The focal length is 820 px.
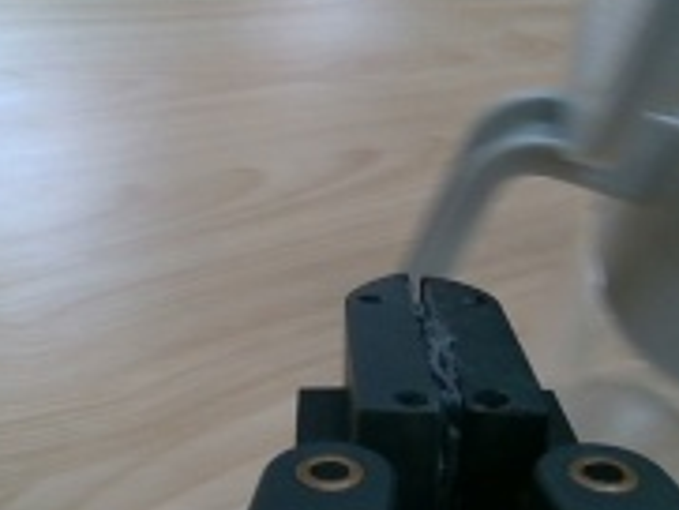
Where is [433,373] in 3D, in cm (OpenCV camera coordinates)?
(1.1, 1.3, 9.1)

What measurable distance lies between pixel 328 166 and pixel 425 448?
0.723 feet

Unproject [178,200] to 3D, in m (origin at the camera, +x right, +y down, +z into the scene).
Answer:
(-0.051, -0.017, 0.261)

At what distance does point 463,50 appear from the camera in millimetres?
401

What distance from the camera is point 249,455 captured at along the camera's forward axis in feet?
0.631

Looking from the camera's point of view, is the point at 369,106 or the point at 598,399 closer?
the point at 598,399

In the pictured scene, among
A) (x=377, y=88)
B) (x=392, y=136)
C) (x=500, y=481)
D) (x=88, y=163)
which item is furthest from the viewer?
(x=377, y=88)

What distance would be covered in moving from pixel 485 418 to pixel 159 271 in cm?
16.6

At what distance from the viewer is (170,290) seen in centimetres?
23.0

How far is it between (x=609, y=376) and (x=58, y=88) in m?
0.211

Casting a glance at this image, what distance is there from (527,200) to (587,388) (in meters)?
0.093

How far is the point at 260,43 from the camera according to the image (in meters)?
0.359

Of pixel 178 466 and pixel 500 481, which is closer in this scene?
pixel 500 481

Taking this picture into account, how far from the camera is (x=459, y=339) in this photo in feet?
0.323

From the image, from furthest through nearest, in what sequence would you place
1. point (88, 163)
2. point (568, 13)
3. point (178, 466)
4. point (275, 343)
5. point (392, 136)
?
point (568, 13)
point (392, 136)
point (88, 163)
point (275, 343)
point (178, 466)

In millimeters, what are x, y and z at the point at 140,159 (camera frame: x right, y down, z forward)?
(-66, -31, 274)

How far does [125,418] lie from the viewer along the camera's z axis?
0.192 m

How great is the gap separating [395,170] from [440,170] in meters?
0.019

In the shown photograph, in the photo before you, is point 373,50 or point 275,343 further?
point 373,50

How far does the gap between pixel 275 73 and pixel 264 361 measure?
6.32 inches

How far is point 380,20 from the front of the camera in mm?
407

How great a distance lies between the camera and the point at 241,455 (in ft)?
0.629

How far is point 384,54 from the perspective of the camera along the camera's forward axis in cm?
37.8
